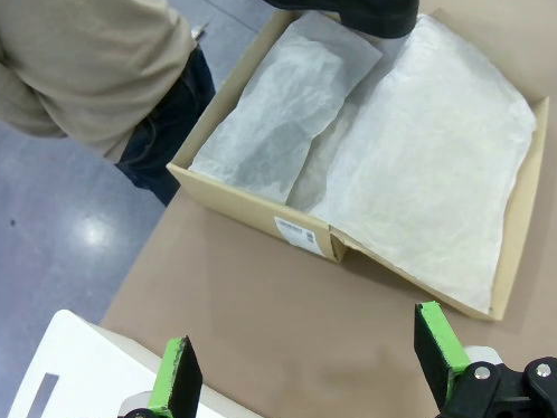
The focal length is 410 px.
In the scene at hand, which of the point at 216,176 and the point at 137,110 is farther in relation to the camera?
the point at 137,110

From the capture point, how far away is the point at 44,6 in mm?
447

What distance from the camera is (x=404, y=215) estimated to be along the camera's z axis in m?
0.41

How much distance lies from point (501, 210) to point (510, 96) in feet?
0.54

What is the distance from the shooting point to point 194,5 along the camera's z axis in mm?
2219

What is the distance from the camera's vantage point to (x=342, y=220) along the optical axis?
1.274ft

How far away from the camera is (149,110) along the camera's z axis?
681 millimetres

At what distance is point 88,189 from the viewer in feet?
6.24

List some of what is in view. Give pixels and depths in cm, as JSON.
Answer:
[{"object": "box", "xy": [261, 215], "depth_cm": 45.2}, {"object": "container", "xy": [69, 371], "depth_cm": 42.0}]

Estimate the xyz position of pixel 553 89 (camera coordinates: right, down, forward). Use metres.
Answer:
(0.441, -0.188, 0.528)

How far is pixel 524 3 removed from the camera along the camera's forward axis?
61.0cm

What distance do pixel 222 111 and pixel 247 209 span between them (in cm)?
14.6

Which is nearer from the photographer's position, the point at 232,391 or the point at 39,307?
the point at 232,391

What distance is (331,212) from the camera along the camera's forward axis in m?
0.40

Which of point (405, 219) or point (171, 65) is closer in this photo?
point (405, 219)

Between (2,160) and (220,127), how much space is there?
94.18 inches

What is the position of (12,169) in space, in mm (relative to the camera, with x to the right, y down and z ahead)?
(-1630, -236, 2123)

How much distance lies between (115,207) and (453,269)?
1.69 m
